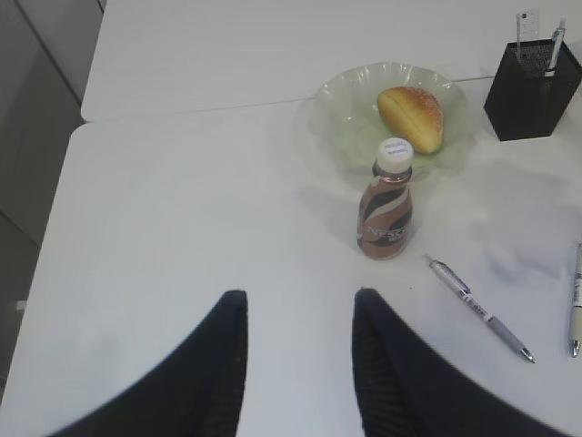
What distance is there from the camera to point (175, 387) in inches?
2.92

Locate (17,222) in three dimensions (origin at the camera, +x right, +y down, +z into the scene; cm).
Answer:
(-74.2, 5.1, 122.1)

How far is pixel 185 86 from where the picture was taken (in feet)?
2.417

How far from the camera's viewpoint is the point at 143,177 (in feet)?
2.052

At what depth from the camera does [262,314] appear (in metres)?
0.495

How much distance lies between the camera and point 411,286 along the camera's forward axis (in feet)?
1.645

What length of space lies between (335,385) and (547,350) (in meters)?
0.216

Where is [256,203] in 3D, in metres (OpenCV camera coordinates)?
(-0.046, 0.000, 0.585)

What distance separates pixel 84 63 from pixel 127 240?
0.957 m

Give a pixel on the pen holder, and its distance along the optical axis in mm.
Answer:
(531, 86), 543 mm

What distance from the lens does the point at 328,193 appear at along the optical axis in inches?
23.07

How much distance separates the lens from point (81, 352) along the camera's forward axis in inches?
19.15

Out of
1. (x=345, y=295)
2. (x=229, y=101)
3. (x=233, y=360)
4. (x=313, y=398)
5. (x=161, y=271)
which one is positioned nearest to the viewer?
(x=233, y=360)

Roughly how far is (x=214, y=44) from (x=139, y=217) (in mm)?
372

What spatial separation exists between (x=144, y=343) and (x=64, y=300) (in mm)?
118

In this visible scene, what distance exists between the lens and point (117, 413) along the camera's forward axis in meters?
0.066

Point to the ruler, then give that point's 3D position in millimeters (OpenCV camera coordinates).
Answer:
[526, 23], at (295, -228, 569)

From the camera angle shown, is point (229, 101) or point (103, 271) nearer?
point (103, 271)

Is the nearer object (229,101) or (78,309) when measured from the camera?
(78,309)
